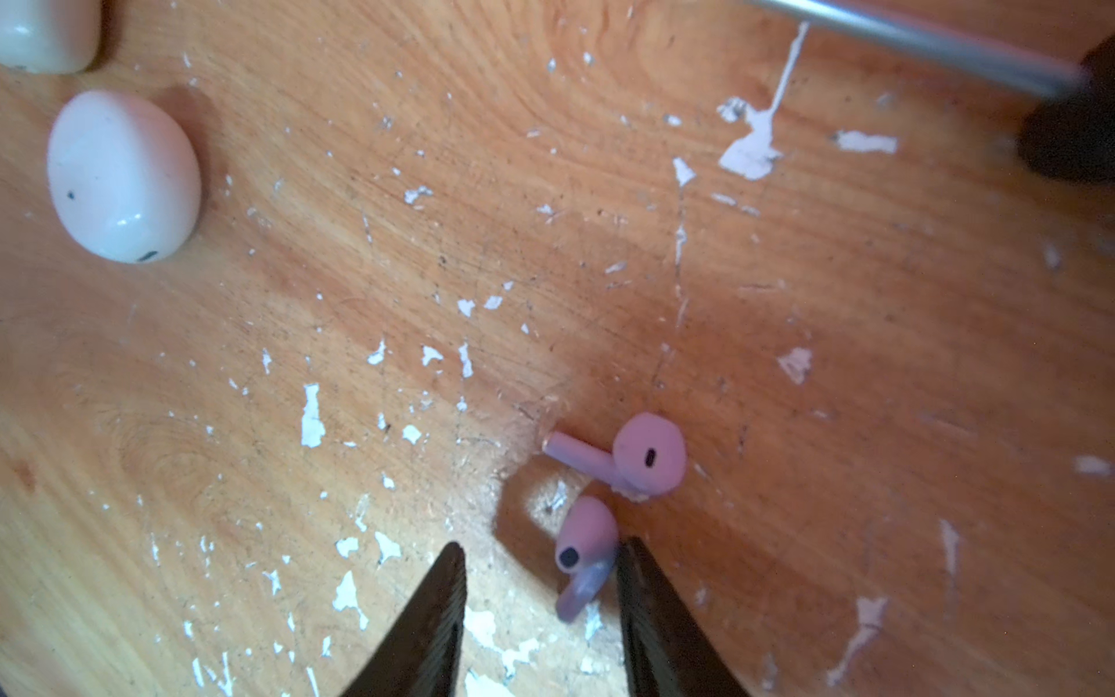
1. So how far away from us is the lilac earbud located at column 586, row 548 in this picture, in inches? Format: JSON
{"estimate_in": 3}
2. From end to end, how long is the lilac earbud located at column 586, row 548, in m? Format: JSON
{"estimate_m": 0.03}
